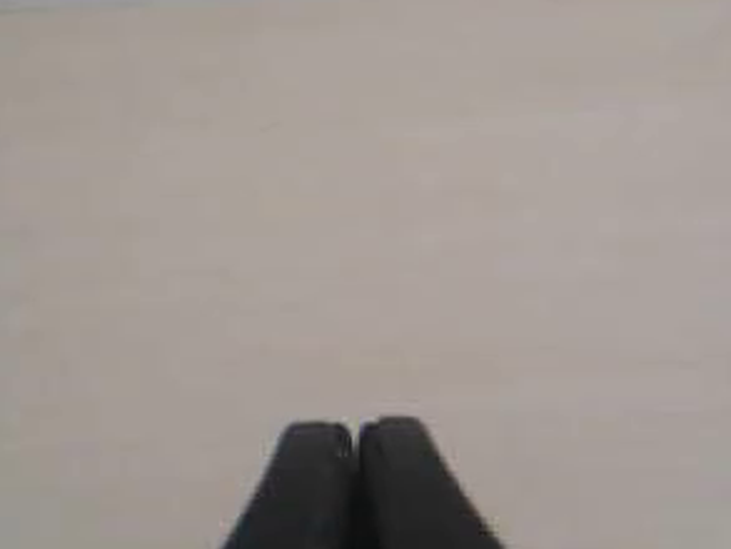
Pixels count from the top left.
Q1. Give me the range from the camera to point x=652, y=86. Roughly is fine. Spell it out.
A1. twenty-four inches

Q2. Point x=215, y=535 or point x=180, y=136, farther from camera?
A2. point x=180, y=136

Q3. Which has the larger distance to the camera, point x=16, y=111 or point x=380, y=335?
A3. point x=16, y=111

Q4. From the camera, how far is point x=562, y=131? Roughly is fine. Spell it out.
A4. twenty-two inches

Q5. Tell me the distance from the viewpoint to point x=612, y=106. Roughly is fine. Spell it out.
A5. twenty-three inches

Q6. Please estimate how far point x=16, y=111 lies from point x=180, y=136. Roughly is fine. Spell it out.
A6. three inches

